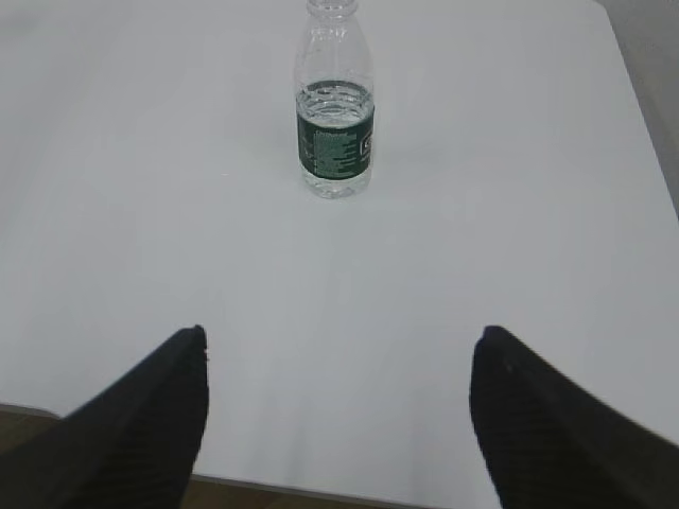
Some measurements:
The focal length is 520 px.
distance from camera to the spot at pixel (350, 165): 414 millimeters.
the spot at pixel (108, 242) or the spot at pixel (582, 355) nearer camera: The spot at pixel (582, 355).
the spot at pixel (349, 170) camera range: 417 millimeters.
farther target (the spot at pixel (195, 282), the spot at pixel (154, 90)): The spot at pixel (154, 90).
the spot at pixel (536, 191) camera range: 454 millimeters.
